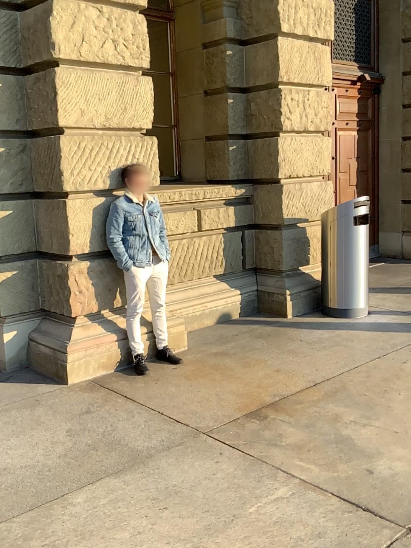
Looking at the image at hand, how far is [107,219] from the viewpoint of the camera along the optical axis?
4908 mm

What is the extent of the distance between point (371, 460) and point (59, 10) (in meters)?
3.88

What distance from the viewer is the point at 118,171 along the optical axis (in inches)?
191

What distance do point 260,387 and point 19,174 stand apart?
102 inches

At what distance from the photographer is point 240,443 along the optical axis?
3663mm

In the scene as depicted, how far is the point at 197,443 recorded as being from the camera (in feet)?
12.1

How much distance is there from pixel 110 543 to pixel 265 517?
73 centimetres

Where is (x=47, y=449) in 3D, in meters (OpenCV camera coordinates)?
(-0.94, 1.04, 3.65)

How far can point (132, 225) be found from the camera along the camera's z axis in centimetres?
489

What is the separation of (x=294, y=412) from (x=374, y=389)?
0.71 m

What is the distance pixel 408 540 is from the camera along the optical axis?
272 centimetres

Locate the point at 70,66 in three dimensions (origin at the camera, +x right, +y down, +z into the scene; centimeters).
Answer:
(-107, -164, 465)

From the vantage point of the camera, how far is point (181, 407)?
4.26 metres

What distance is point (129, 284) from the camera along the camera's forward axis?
4947mm

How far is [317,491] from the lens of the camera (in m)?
3.11

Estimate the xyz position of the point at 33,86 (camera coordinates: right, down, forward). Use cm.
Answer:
(-139, -151, 476)
